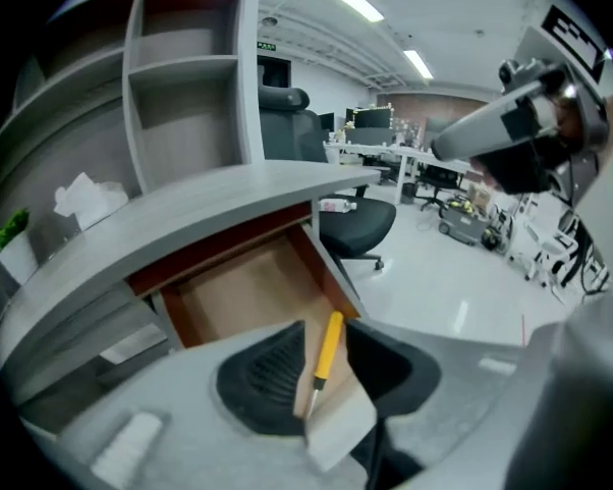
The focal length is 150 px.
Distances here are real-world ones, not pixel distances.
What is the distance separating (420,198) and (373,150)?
98.2 cm

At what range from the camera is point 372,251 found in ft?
3.64

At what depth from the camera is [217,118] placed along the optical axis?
1.097 feet

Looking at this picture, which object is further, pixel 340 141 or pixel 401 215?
pixel 340 141

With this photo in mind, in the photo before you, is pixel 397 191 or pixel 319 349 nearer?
pixel 319 349

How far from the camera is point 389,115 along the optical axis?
4.599 ft

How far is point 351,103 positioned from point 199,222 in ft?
15.43

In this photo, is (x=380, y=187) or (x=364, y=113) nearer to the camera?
(x=364, y=113)

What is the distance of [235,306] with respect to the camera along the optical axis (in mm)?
179

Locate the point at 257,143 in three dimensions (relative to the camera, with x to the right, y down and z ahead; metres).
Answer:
(-0.166, -0.333, 0.444)

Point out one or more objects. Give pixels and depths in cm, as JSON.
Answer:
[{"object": "open wooden drawer", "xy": [238, 291], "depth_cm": 18.6}, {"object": "screwdriver", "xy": [325, 352], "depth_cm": 17.7}]

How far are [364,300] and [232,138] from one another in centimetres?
90.4

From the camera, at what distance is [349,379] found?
0.596ft

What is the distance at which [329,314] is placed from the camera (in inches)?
8.31

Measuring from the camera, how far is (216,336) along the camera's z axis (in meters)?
0.16

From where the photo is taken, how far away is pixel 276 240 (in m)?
0.23

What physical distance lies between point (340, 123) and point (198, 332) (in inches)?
167.32

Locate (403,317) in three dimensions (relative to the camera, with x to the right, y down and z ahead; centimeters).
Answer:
(49.9, 38.0, 66.4)
